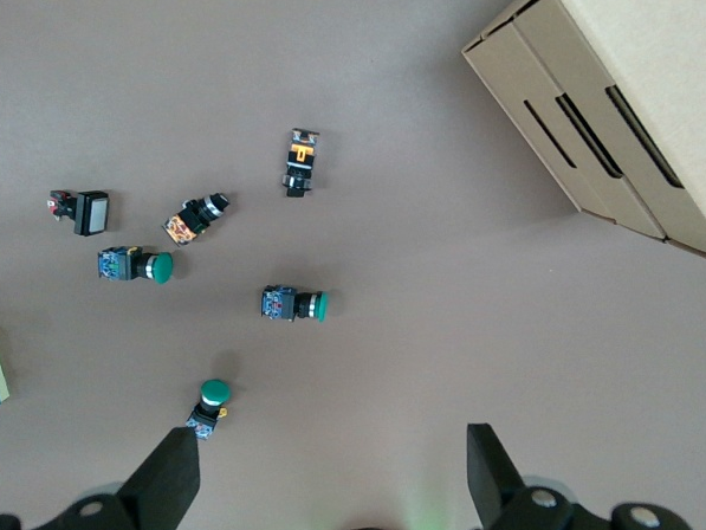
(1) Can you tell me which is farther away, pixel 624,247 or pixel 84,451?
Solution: It's pixel 84,451.
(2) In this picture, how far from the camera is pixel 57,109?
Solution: Its depth is about 52.7 centimeters.
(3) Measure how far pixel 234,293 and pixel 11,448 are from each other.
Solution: roughly 41.3 centimeters
